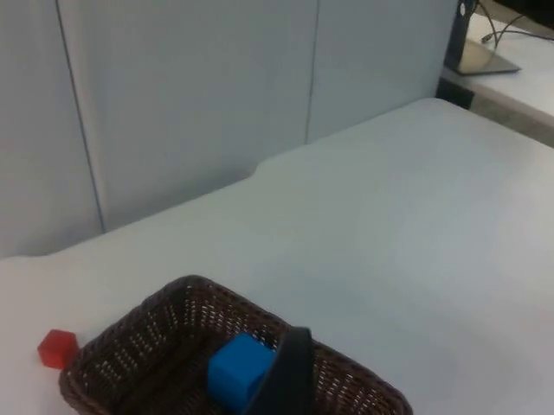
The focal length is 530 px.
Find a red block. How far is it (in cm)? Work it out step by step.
Position in the image: (58, 347)
Endpoints: (46, 365), (70, 333)
Apparent size = √((70 - 46)² + (365 - 333)²) = 40 px
Real size ≈ 4.2 cm
Depth = focal length · real size / apparent size = 530 · 4.2 / 40 = 55.6 cm
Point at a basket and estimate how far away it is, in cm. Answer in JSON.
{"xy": [144, 365], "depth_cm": 55.7}
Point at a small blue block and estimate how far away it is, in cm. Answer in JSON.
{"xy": [237, 369], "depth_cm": 50.2}
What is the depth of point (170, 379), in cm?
55.4
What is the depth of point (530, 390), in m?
0.58
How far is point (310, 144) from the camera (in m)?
0.99
